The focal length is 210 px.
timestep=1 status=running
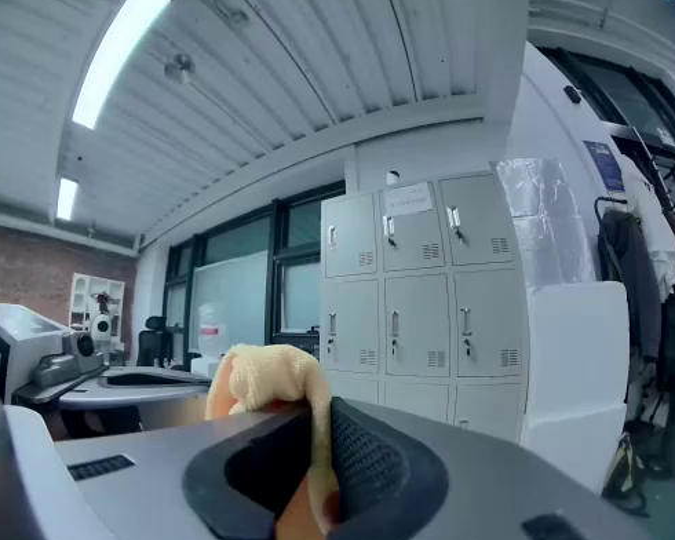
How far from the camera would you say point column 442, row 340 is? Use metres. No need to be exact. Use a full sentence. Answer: From where the picture was taken, point column 442, row 340 is about 0.8 meters away.
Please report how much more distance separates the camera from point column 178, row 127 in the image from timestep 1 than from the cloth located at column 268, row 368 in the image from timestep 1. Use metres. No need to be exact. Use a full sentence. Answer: From the viewpoint, point column 178, row 127 in the image from timestep 1 is farther than the cloth located at column 268, row 368 in the image from timestep 1 by approximately 1.4 meters.
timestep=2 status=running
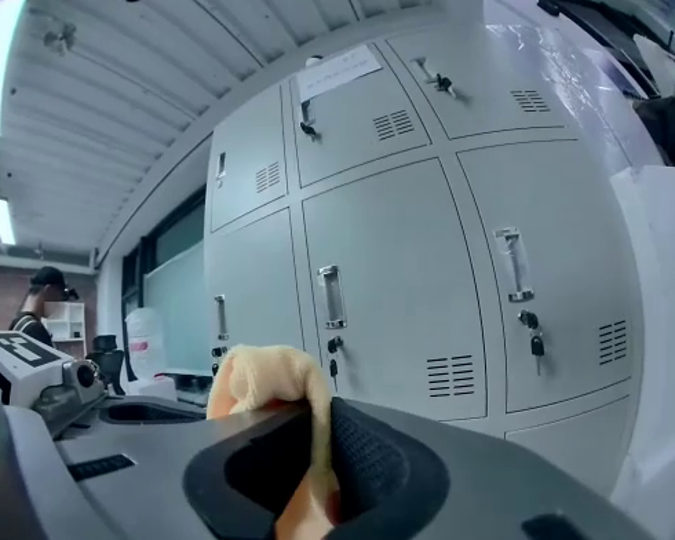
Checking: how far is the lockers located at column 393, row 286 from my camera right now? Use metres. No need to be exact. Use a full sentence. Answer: From the viewpoint of this photo, the lockers located at column 393, row 286 are 0.3 meters away.
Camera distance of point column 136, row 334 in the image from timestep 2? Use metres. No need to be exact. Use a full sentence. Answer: The distance from the camera to point column 136, row 334 in the image from timestep 2 is 1.1 meters.
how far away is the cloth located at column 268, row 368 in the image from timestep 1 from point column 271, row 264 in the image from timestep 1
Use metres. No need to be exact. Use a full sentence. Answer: The vector from point column 271, row 264 in the image from timestep 1 to the cloth located at column 268, row 368 in the image from timestep 1 has a length of 2.2 meters.
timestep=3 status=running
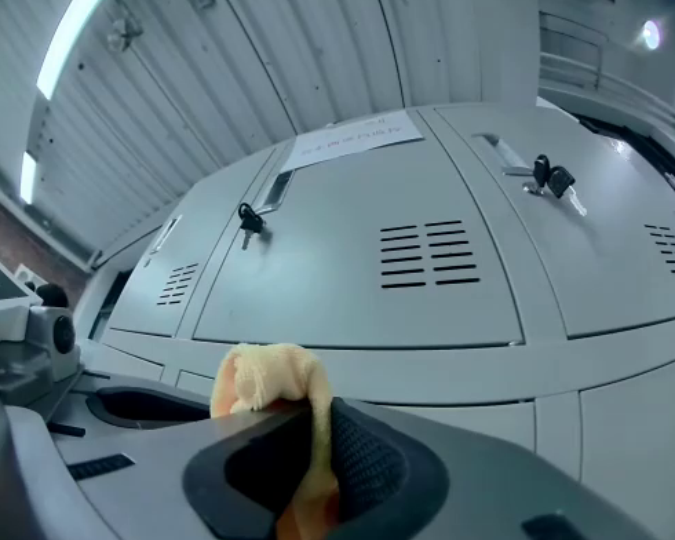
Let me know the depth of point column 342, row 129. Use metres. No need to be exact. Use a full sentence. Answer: The camera sees point column 342, row 129 at a depth of 0.4 meters.
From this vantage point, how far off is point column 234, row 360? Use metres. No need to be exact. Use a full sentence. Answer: From the lens, point column 234, row 360 is about 0.1 meters away.
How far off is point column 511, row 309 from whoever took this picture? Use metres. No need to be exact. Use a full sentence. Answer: From the viewpoint of this photo, point column 511, row 309 is 0.1 meters away.
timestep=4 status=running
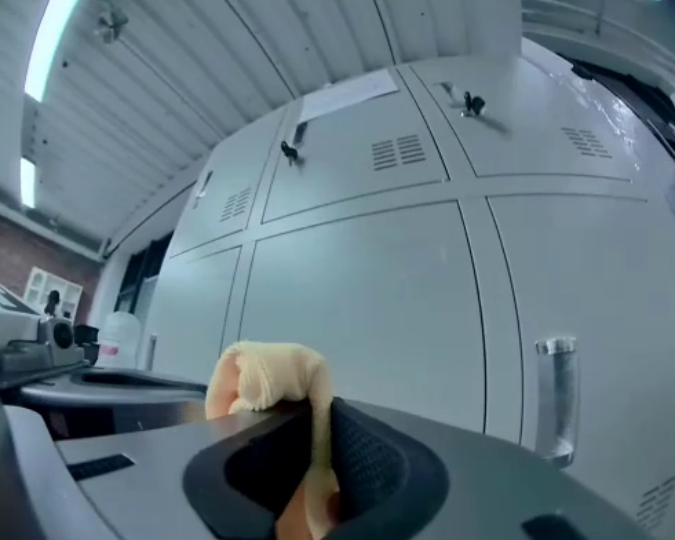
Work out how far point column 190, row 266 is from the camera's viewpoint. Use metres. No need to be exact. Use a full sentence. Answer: Measured from the camera, point column 190, row 266 is 0.3 meters away.
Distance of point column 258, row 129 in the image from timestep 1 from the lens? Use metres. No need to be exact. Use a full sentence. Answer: The range from the camera to point column 258, row 129 in the image from timestep 1 is 1.8 meters.
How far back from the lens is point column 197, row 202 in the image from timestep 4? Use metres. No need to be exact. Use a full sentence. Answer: Measured from the camera, point column 197, row 202 in the image from timestep 4 is 0.4 meters away.
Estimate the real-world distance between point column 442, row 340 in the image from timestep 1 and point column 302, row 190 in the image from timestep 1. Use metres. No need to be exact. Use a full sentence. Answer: In the real scene, point column 442, row 340 in the image from timestep 1 and point column 302, row 190 in the image from timestep 1 are separated by 2.1 meters, point to point.
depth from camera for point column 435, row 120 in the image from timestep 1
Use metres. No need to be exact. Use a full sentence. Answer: The distance from the camera to point column 435, row 120 in the image from timestep 1 is 1.5 meters.
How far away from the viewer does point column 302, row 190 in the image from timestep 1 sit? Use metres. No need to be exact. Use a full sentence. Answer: From the look of it, point column 302, row 190 in the image from timestep 1 is 2.3 meters from the camera.
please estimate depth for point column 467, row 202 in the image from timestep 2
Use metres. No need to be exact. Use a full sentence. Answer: Measured from the camera, point column 467, row 202 in the image from timestep 2 is 0.3 meters away.
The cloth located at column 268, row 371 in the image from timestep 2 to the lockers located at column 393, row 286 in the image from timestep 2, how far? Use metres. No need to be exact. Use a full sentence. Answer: The distance from the cloth located at column 268, row 371 in the image from timestep 2 to the lockers located at column 393, row 286 in the image from timestep 2 is 0.3 meters.
